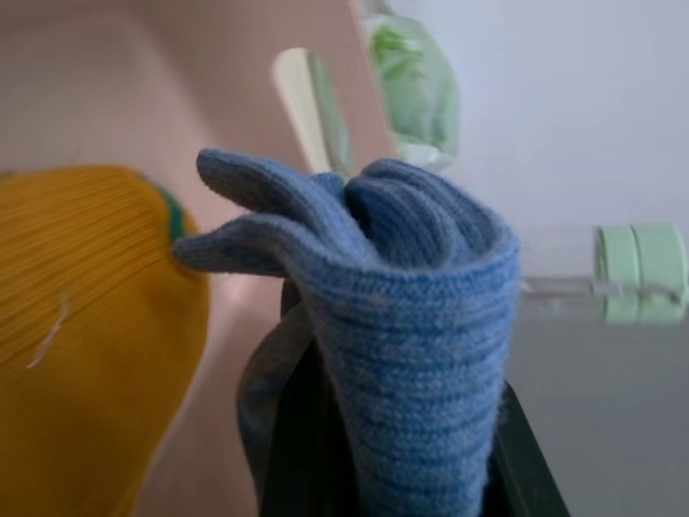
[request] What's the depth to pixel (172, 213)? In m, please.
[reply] 0.150 m
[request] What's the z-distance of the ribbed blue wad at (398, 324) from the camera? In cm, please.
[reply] 4.9 cm
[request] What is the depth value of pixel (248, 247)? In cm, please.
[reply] 8.1 cm
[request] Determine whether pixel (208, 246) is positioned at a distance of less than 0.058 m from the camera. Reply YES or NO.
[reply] NO
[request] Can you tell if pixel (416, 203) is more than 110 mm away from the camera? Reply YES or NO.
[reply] NO
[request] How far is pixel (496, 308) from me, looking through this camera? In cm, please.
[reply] 5.2 cm
